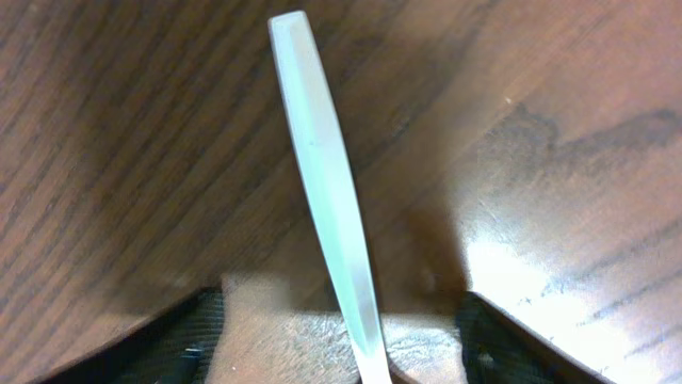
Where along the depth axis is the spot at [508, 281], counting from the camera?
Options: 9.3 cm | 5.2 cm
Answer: 9.3 cm
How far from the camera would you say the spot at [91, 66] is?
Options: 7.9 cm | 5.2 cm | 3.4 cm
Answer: 7.9 cm
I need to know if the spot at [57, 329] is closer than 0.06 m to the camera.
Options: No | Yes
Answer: No
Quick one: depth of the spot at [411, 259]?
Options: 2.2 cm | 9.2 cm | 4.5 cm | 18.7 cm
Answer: 9.2 cm
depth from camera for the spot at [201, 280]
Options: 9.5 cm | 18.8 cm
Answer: 9.5 cm
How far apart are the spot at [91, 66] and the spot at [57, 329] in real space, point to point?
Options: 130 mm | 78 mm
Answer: 78 mm
